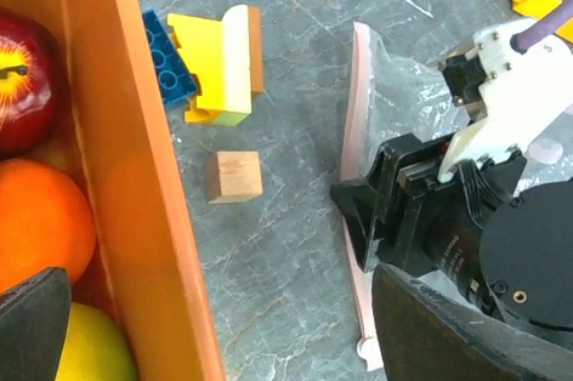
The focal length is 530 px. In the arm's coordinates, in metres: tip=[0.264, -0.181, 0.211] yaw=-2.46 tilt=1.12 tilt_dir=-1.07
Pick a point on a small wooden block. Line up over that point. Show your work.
Small wooden block: at (233, 166)
Where the gripper would land: (186, 287)
Gap right in the image ≈ 0.070 m
Gap up in the image ≈ 0.090 m
Image right, in the arm's axes = (cos(yaw), sin(yaw)) = (cos(-2.46), sin(-2.46)) = (-0.777, -0.630)
Image up, in the arm's axes = (-sin(yaw), cos(yaw)) = (0.630, -0.777)
Move = gap right × image right + gap up × image up = 0.070 × (-0.777, -0.630) + 0.090 × (0.630, -0.777) = (0.002, -0.114) m
Target = tip + move = (0.264, -0.181) + (0.002, -0.114) = (0.266, -0.295) m
Distance to move = √(0.002² + (-0.114)²) = 0.114 m
Already lined up (within 0.02 m)? 0.114 ≥ 0.02, so no
